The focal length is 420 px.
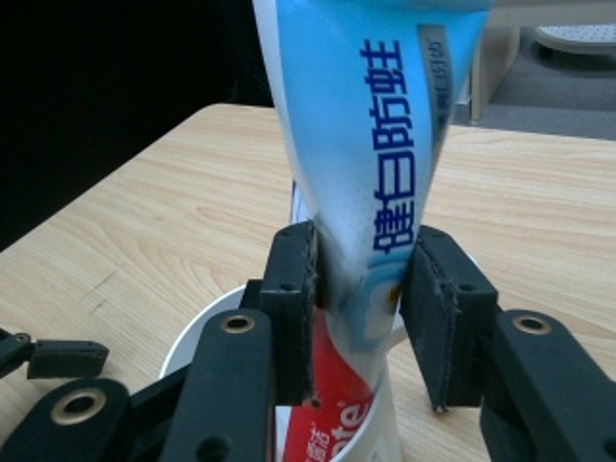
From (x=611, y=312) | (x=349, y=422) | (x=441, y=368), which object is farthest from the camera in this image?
(x=611, y=312)

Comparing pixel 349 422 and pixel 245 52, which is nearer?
pixel 349 422

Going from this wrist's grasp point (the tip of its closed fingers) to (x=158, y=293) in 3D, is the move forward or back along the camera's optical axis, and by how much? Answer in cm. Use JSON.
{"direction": "forward", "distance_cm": 20.0}

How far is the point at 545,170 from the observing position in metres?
0.312

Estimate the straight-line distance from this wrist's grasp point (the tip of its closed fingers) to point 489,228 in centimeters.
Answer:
20.4

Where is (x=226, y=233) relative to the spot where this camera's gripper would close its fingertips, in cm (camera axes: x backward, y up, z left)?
(-23.4, 0.4, 7.9)

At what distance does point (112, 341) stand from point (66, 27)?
118.7cm

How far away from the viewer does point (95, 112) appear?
1268 millimetres

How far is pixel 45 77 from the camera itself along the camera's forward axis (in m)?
1.141

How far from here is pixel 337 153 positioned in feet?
0.249

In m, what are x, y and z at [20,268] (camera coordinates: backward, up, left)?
(-0.381, -0.034, 0.257)

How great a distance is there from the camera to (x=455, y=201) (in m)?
0.311

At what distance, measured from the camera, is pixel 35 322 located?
0.322 meters

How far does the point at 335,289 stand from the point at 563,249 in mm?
227

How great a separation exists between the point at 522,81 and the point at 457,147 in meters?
1.475

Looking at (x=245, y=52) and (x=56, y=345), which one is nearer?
(x=56, y=345)

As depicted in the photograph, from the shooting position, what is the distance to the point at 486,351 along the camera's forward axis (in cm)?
7.2

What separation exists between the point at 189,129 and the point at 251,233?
0.801 feet

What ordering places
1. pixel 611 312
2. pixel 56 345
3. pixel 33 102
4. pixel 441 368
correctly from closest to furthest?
pixel 441 368 → pixel 611 312 → pixel 56 345 → pixel 33 102

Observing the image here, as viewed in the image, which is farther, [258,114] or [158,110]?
[158,110]

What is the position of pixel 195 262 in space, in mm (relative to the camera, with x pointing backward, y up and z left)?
(-329, -25, 87)

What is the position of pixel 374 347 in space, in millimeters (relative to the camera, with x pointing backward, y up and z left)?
(-93, -26, -15)

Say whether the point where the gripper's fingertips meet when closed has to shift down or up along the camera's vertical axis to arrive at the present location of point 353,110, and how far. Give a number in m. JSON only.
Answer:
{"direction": "up", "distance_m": 0.028}

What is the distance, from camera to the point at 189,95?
1532mm

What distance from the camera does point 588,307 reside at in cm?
22.3

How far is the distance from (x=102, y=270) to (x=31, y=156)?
1.024 m

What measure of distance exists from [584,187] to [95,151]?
133.7 centimetres
